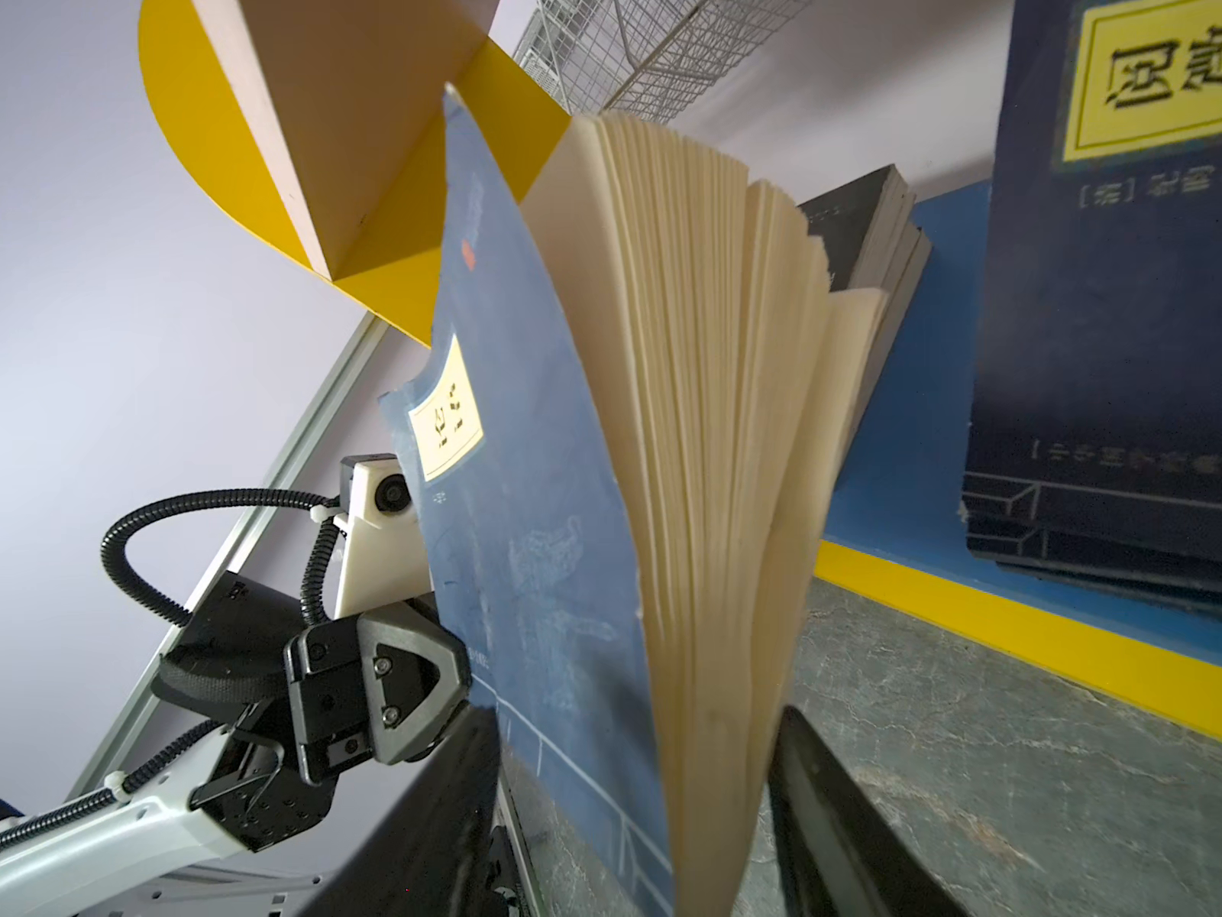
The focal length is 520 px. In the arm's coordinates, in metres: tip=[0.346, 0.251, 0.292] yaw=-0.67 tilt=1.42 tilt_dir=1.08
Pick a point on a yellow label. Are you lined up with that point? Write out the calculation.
Yellow label: at (1185, 68)
Where the gripper would land if lowered straight down: below the picture
Offset right in the picture ≈ 0.148 m
Offset up in the picture ≈ 0.098 m
Picture right, in the arm's axes = (cos(yaw), sin(yaw)) = (cos(-0.67), sin(-0.67)) = (0.784, -0.621)
Picture up, in the arm's axes = (-sin(yaw), cos(yaw)) = (0.621, 0.784)
Move = offset right * picture right + offset up * picture up = 0.148 * (0.784, -0.621) + 0.098 * (0.621, 0.784) = (0.177, -0.015) m
Goal = tip + move = (0.346, 0.251) + (0.177, -0.015) = (0.523, 0.236) m
Length of the move = sqrt(0.177^2 + (-0.015)^2) = 0.178 m
Lined up (within 0.02 m)? 0.178 >= 0.02, so no
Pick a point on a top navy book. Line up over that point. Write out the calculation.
Top navy book: at (1165, 358)
Where the gripper would land if lowered straight down: below the picture
Offset right in the picture ≈ 0.111 m
Offset up in the picture ≈ 0.068 m
Picture right, in the arm's axes = (cos(yaw), sin(yaw)) = (cos(-0.67), sin(-0.67)) = (0.784, -0.621)
Picture up, in the arm's axes = (-sin(yaw), cos(yaw)) = (0.621, 0.784)
Move = offset right * picture right + offset up * picture up = 0.111 * (0.784, -0.621) + 0.068 * (0.621, 0.784) = (0.129, -0.016) m
Goal = tip + move = (0.346, 0.251) + (0.129, -0.016) = (0.475, 0.235) m
Length of the move = sqrt(0.129^2 + (-0.016)^2) = 0.130 m
Lined up already (within 0.02 m)? 0.130 >= 0.02, so no
